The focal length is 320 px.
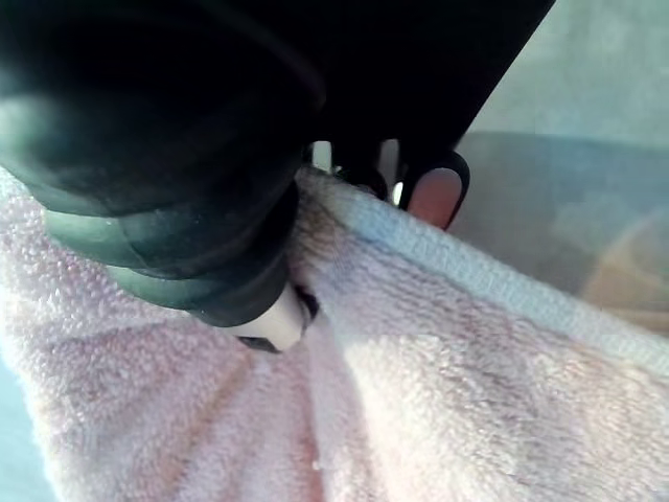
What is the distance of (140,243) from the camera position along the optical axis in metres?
0.054

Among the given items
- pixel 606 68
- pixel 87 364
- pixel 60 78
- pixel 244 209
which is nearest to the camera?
pixel 60 78

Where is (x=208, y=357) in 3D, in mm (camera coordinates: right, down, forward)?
(-35, 28, 95)

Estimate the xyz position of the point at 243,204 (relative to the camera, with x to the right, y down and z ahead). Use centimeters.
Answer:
(-1.5, -1.1, 5.7)

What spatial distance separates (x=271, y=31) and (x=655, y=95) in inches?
6.78

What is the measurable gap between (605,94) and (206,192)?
171 mm

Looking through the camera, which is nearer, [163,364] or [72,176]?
[72,176]

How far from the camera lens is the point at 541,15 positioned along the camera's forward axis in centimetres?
6.5

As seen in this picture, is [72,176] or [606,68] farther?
[606,68]

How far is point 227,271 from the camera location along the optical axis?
6.3cm

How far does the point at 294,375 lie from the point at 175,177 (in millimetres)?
74

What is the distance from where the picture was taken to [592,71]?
13.3cm

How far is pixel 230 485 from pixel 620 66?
0.221 meters

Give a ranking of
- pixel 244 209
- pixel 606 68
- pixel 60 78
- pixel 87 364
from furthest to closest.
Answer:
pixel 606 68 > pixel 87 364 > pixel 244 209 > pixel 60 78

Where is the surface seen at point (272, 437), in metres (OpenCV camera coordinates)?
(-0.017, 0.056, 0.102)

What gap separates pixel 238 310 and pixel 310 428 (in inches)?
2.16

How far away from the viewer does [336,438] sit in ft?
0.328

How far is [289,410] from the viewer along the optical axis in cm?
10.3

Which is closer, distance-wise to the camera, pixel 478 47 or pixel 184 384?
pixel 478 47

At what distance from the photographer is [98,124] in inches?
1.56

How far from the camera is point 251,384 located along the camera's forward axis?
101mm

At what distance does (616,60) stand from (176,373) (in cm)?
20.7

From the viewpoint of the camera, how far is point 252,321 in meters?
0.071
